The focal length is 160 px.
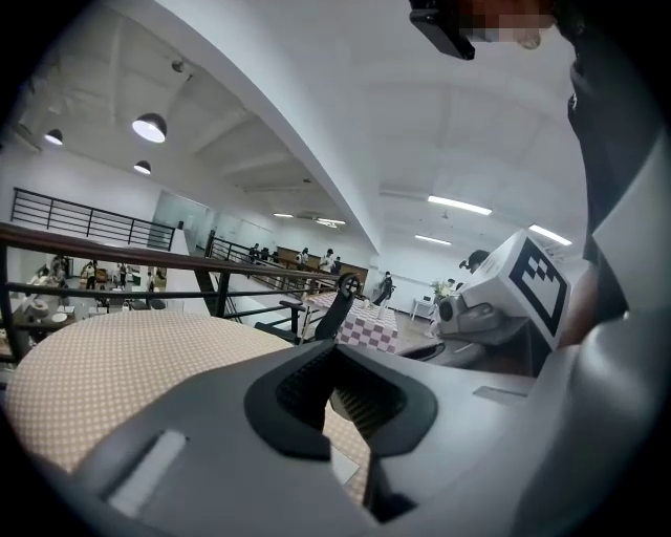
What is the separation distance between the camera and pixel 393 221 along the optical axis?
6.104 metres

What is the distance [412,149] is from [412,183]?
1.131m

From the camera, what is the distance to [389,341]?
136.1 centimetres

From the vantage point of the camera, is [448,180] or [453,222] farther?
[453,222]

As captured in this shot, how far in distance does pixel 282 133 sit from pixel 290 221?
632.2 cm

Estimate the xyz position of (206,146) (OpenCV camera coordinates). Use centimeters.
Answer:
(-405.0, -381.7, 342.2)

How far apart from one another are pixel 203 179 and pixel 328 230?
18.487 feet

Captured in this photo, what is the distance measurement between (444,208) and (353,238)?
3.600m

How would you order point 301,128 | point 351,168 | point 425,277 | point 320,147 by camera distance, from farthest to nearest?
point 425,277, point 351,168, point 320,147, point 301,128

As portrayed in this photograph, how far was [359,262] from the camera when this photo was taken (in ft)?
21.340

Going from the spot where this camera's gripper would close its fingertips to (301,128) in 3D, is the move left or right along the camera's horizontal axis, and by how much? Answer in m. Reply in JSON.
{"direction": "left", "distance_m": 0.306}

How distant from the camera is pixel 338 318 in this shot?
997 mm

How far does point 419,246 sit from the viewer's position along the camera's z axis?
19.943 ft

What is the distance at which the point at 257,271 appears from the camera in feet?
4.050

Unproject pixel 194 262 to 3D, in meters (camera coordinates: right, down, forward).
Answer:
(-0.835, -0.025, 0.764)

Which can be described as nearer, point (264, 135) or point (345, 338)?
point (345, 338)

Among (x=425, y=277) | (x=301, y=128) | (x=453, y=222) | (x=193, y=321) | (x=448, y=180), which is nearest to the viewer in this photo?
(x=193, y=321)

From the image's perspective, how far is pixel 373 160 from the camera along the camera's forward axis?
3252mm

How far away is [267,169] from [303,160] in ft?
13.335

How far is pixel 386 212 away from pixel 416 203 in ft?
4.379

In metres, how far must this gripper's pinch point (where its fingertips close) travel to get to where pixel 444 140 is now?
3.533

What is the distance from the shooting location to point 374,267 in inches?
249.30

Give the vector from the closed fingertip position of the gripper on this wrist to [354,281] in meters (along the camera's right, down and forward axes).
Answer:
(0.138, 0.051, 1.010)

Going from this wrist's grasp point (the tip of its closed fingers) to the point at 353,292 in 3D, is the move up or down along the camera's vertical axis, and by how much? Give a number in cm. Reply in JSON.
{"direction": "down", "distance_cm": 12.0}

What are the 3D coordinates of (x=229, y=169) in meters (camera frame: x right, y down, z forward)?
(-3.988, -3.706, 4.784)

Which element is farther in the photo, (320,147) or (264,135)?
(264,135)

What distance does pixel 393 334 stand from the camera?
135.8 cm
